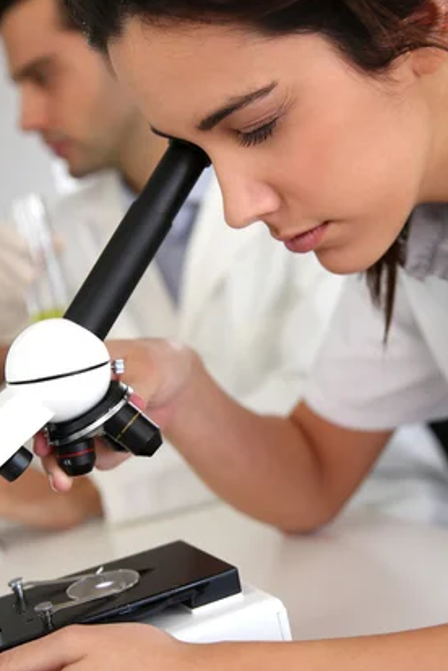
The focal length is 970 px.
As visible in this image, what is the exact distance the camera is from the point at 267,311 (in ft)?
5.66

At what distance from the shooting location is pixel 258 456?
1231 mm

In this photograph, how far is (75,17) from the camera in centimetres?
91

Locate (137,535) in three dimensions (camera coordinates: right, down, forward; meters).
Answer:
(-0.12, 0.28, 1.35)

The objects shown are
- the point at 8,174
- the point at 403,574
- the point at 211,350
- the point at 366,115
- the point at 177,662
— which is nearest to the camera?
the point at 177,662

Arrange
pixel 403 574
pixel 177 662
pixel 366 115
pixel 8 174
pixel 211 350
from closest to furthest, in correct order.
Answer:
pixel 177 662 < pixel 366 115 < pixel 403 574 < pixel 211 350 < pixel 8 174

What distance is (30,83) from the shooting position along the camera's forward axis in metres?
1.97

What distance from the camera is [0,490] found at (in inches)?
58.2

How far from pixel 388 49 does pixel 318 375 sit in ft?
1.85

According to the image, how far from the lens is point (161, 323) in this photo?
1.75 m

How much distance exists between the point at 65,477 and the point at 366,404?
0.53m

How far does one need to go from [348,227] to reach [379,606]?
37 centimetres

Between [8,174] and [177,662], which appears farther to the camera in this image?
[8,174]

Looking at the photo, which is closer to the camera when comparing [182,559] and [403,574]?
[182,559]

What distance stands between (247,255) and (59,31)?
587 mm

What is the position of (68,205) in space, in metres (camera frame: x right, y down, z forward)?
(-0.31, -0.26, 2.00)

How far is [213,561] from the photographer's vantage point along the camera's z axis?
0.84m

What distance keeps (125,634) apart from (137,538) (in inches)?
25.7

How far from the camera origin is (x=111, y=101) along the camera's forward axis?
6.39 feet

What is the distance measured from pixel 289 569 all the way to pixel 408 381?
0.29 m

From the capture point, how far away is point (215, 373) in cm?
175

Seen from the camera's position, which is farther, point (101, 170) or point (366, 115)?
point (101, 170)

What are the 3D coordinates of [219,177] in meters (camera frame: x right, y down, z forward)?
(0.00, -0.13, 0.83)
